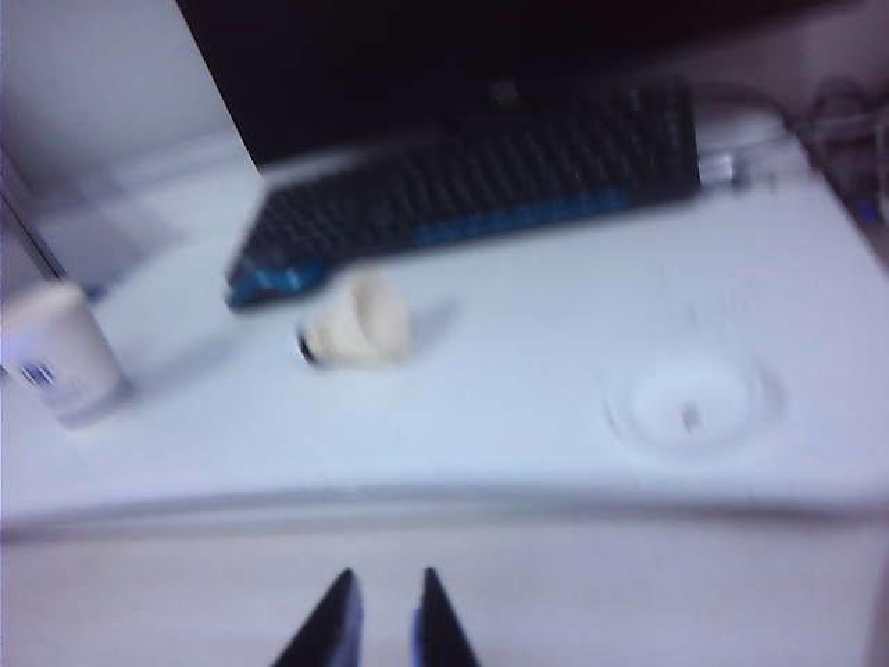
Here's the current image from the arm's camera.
Q1. Current distance from fingertips to the badminton at <357, 324>? I need it in cm. A rough figure will do.
A1. Roughly 31 cm.

